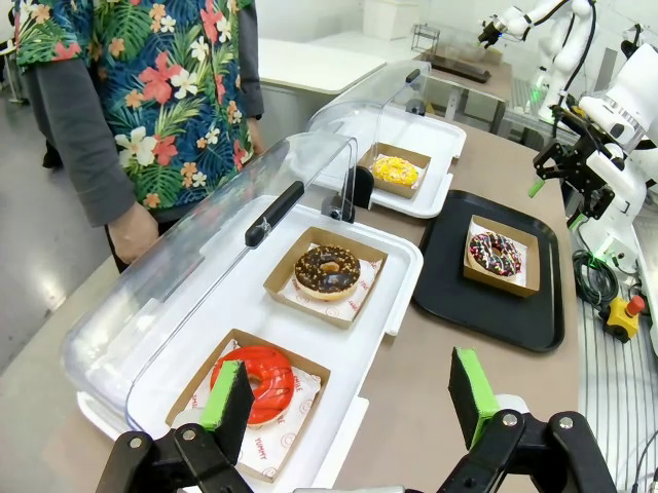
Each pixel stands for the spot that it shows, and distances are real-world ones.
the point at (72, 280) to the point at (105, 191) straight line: 1386 mm.
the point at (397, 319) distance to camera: 475 mm.
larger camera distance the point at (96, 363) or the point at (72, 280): The point at (72, 280).
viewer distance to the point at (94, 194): 459 mm.
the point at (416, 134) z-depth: 932 mm.
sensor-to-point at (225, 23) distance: 554 mm.
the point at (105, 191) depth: 467 mm.
